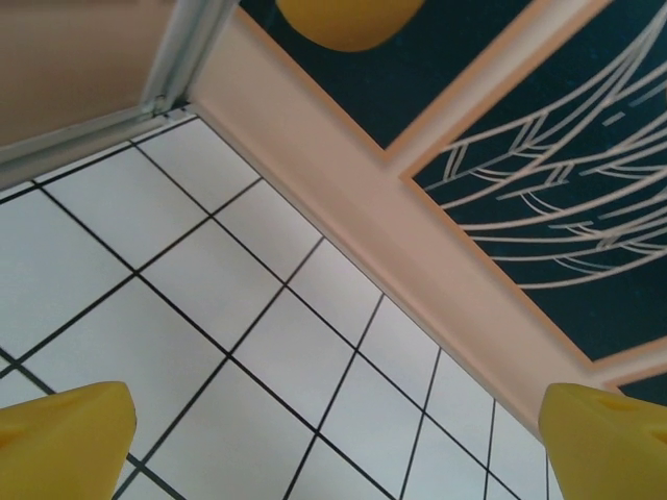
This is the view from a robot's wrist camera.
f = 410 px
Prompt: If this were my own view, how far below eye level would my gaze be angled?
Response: 39 degrees.

